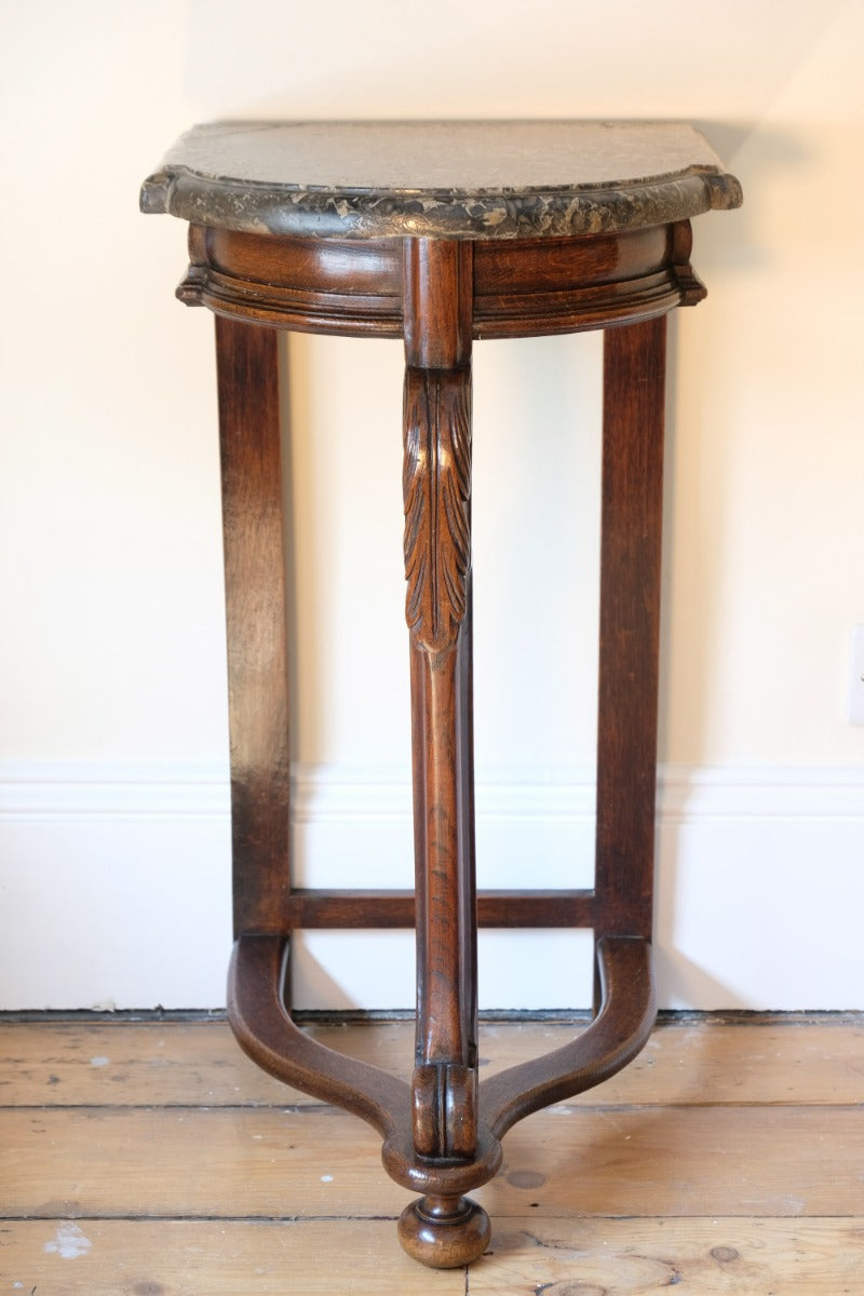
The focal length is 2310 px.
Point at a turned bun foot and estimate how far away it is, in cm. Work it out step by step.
Pixel: (444, 1231)
Opposite edges: (400, 1230), (489, 1232)
Size in pixels = sqrt((489 - 400)**2 + (1232 - 1230)**2) = 89 px
Real size ~ 7.1 cm
Distance from the camera = focal length * real size / size in pixels = 2310 * 7.1 / 89 = 184.3 cm
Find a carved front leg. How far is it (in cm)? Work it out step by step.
Pixel: (437, 728)
Opposite edges: (437, 246), (446, 1265)
Size in pixels = sqrt((446 - 437)**2 + (1265 - 246)**2) = 1019 px
Real size ~ 77.8 cm
Distance from the camera = focal length * real size / size in pixels = 2310 * 77.8 / 1019 = 176.4 cm
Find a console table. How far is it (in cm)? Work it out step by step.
Pixel: (444, 293)
Opposite edges: (436, 122), (444, 1265)
Size in pixels = sqrt((444 - 436)**2 + (1265 - 122)**2) = 1143 px
Real size ~ 88.2 cm
Distance from the camera = focal length * real size / size in pixels = 2310 * 88.2 / 1143 = 178.3 cm
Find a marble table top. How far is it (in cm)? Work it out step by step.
Pixel: (436, 177)
Opposite edges: (147, 183), (732, 177)
Size in pixels = sqrt((732 - 147)**2 + (183 - 177)**2) = 585 px
Real size ~ 41.9 cm
Distance from the camera = focal length * real size / size in pixels = 2310 * 41.9 / 585 = 165.5 cm
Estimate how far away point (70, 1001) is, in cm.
217.8
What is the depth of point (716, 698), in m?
2.12
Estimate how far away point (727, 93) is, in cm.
195.0
